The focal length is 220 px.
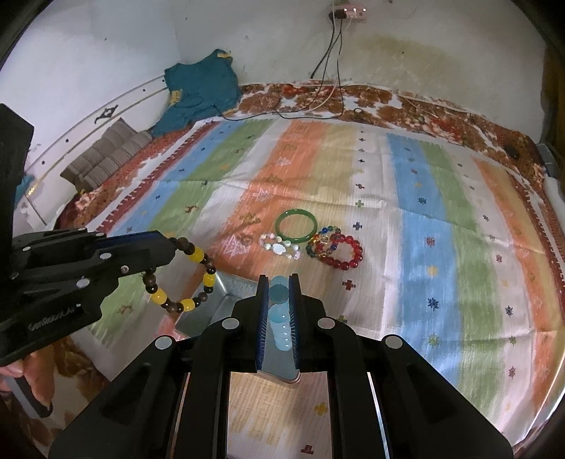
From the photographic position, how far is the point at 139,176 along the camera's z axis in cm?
56.6

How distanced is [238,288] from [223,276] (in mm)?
24

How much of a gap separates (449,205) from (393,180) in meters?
0.145

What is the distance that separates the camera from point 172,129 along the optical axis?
0.768 m

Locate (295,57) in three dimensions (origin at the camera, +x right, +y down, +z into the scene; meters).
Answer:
(0.065, -0.834, 0.799)

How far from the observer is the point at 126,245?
0.331ft

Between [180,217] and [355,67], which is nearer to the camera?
[180,217]

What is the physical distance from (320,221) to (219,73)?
1.030 m

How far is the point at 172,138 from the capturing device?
0.718 meters

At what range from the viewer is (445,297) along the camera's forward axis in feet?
0.828

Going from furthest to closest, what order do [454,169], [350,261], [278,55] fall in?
[278,55] → [454,169] → [350,261]

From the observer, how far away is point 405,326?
0.234 meters

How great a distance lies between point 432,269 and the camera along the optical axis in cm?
28.6

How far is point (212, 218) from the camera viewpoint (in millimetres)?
399

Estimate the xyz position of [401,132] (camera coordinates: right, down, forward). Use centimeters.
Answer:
(40.6, -33.2, 60.2)

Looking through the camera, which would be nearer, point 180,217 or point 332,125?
point 180,217

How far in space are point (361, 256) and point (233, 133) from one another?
57.5 cm

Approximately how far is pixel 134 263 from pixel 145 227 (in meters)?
0.368

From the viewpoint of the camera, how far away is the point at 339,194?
0.414 metres

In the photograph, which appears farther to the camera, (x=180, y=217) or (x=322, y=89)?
(x=322, y=89)

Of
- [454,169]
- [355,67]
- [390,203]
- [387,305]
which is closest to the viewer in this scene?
[387,305]

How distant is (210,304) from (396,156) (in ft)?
1.799

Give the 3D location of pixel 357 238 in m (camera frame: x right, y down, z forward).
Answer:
(0.124, 0.013, 0.342)
